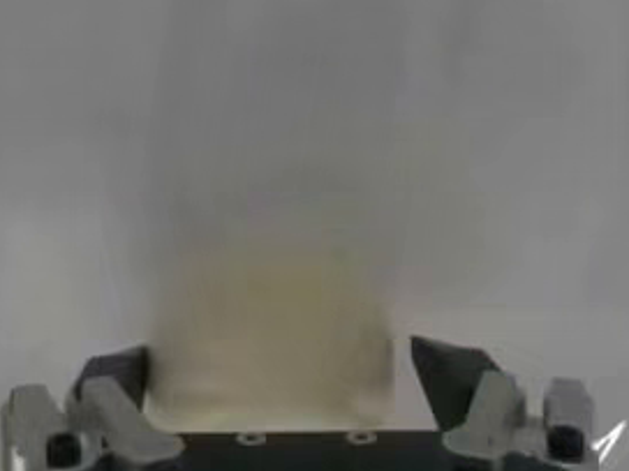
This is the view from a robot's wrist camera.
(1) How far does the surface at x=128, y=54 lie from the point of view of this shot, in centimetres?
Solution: approximately 21.6 centimetres
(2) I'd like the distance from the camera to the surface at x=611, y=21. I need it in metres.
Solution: approximately 0.259 metres
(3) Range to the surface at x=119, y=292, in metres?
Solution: approximately 0.234 metres
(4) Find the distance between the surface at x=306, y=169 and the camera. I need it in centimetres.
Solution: approximately 24.0 centimetres
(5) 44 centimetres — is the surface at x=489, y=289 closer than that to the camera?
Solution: yes
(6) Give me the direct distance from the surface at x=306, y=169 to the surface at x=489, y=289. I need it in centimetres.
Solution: approximately 7.8 centimetres
